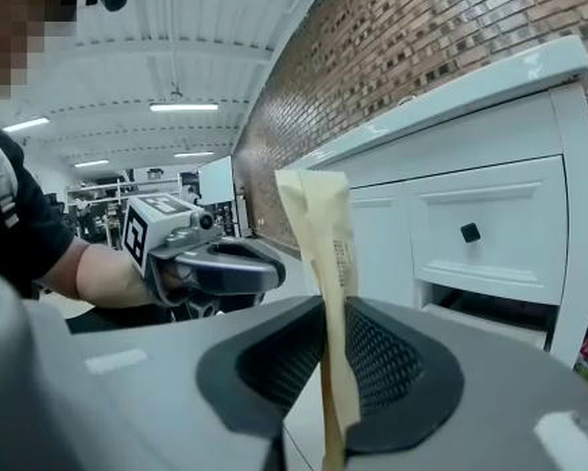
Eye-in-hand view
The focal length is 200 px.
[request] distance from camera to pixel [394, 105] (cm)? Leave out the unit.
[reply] 74.7
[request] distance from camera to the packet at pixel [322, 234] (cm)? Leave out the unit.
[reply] 10.9
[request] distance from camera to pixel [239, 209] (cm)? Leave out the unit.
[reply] 406.1
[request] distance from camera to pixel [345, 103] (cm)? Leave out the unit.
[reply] 107.1
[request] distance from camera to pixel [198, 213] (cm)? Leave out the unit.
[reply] 23.9
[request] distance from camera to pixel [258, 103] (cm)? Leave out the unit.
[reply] 281.7
